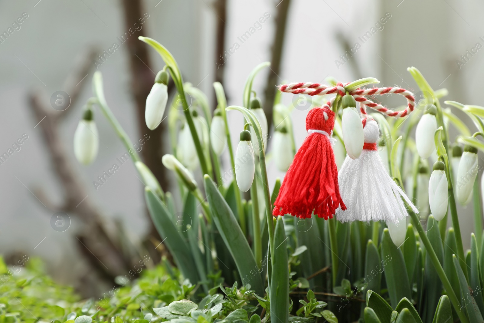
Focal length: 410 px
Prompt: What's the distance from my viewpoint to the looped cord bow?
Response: The depth is 15.6 centimetres.

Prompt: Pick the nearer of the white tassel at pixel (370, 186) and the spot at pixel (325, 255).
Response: The white tassel at pixel (370, 186) is closer to the camera.

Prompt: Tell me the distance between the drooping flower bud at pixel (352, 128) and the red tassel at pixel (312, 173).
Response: About 2.1 centimetres, straight-line.

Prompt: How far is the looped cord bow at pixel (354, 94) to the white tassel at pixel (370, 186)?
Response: About 3.5 centimetres, straight-line.

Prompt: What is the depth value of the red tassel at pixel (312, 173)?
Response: 14.4 centimetres.

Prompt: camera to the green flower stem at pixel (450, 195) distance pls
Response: Maybe 17.0 centimetres.

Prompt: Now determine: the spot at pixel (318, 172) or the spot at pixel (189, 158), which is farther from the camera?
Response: The spot at pixel (189, 158) is more distant.

